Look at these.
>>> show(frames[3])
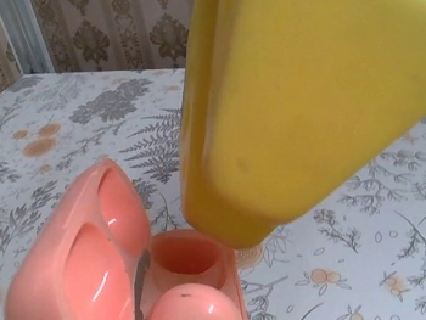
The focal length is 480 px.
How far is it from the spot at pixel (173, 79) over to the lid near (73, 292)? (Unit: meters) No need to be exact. It comes to 0.61 metres.
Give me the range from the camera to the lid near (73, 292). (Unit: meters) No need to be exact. The camera is 0.06 metres from the lid near (73, 292).
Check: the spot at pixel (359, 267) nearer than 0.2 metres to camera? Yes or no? no
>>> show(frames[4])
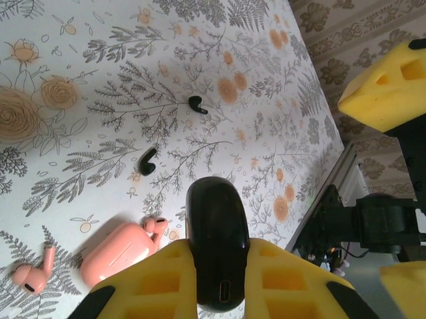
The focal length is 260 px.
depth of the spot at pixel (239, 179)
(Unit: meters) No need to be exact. It's 0.36 metres away.
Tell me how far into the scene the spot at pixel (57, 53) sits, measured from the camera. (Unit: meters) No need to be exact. Somewhere near 0.22 metres.
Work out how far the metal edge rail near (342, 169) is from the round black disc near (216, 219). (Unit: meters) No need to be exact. Roughly 0.63 metres.
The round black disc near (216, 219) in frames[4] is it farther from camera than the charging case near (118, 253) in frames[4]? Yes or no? no
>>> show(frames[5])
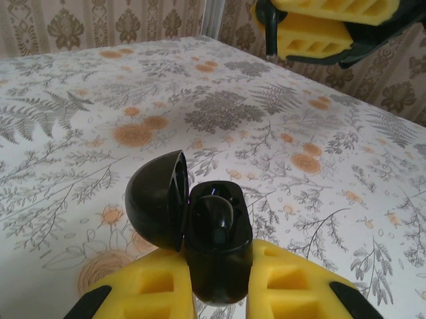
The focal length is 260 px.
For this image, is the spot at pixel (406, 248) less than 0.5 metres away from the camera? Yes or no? yes
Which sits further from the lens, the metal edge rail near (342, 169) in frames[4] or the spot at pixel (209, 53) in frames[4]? The metal edge rail near (342, 169) in frames[4] is deeper.
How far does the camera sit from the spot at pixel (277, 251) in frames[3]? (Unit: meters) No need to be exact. Close to 0.36 metres.
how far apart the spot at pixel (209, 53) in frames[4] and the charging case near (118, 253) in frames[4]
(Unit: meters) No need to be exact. Approximately 0.28 metres.
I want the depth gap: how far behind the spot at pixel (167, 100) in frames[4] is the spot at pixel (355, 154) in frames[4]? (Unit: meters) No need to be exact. About 0.41 metres.
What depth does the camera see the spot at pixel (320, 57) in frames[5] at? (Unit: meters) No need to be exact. Maybe 0.16 metres.
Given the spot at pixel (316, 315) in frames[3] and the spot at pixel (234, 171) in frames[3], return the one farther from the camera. The spot at pixel (316, 315) in frames[3].
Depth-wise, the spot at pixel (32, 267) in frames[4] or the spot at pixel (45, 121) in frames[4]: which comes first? The spot at pixel (32, 267) in frames[4] is nearer.
